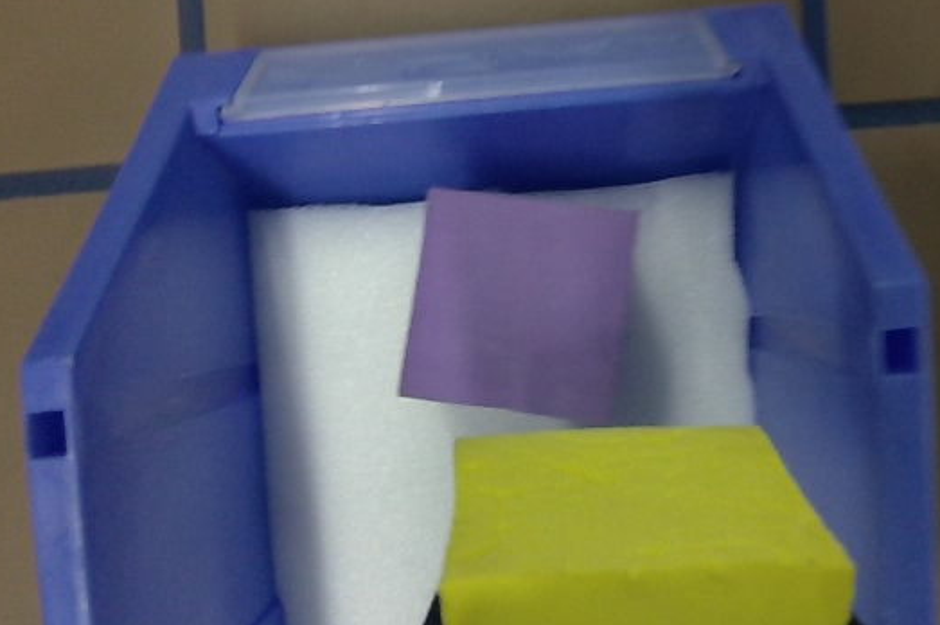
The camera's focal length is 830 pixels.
Query: What would you say the width of the purple block seen at (525, 277) is in millimetres?
Result: 57 mm
Query: how far away is the purple block seen at (525, 277) from the yellow block seen at (646, 575)
Use millimetres.
Result: 123 mm
Query: How far does the camera sit from the purple block seen at (525, 277) in millimetres?
Result: 229 mm
